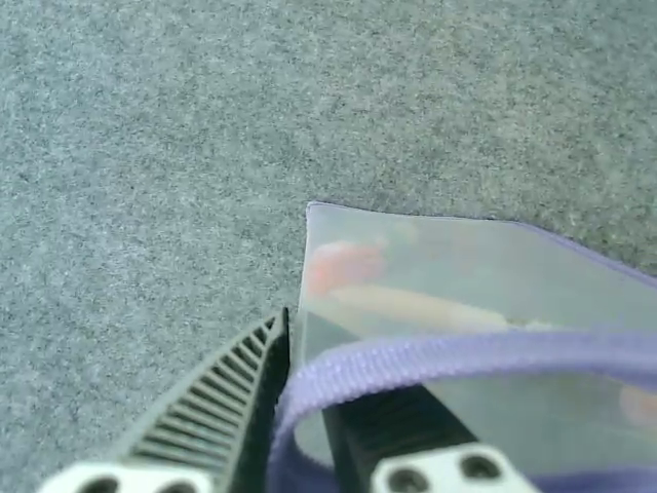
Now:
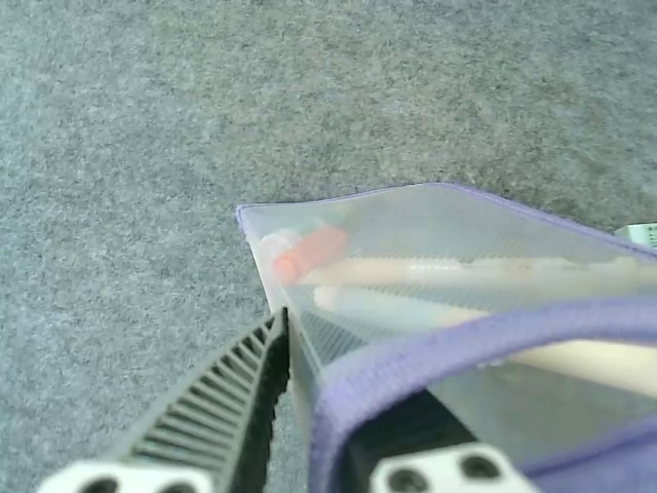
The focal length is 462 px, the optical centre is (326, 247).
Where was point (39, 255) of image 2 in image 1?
[131, 186]
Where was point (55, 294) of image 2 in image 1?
[138, 227]
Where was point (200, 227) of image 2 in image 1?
[290, 199]
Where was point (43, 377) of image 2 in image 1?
[109, 302]
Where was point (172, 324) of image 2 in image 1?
[242, 285]
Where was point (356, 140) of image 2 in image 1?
[464, 152]
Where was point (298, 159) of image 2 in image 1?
[401, 157]
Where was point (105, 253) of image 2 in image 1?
[193, 200]
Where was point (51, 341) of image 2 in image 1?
[124, 270]
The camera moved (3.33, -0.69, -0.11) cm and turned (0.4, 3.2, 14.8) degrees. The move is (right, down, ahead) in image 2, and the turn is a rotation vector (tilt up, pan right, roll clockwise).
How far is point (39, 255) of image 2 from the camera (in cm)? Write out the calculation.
Match in image 1: (131, 186)
Lens distortion: small
Without the rotation = (131, 186) rotated by (-0.4, -3.2, -14.8) degrees = (91, 244)
Disparity in x = 91 − 39 = 52 px
Pixels from centre = 91 − 326 = -235 px
Depth = (focal length × move right − pixels from centre × move ahead) ÷ disparity = (462 × 3.33 − (-235) × (-0.11)) ÷ 52 = (1538.46 − 25.85) ÷ 52 = 1512.61 ÷ 52 = 29.1 cm
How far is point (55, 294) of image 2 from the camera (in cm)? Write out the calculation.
Match in image 1: (138, 227)
Lens distortion: small
Without the rotation = (138, 227) rotated by (-0.4, -3.2, -14.8) degrees = (109, 283)
Disparity in x = 109 − 55 = 54 px
Pixels from centre = 109 − 326 = -217 px
Depth = (focal length × move right − pixels from centre × move ahead) ÷ disparity = (462 × 3.33 − (-217) × (-0.11)) ÷ 54 = (1538.46 − 23.87) ÷ 54 = 1514.59 ÷ 54 = 28.0 cm
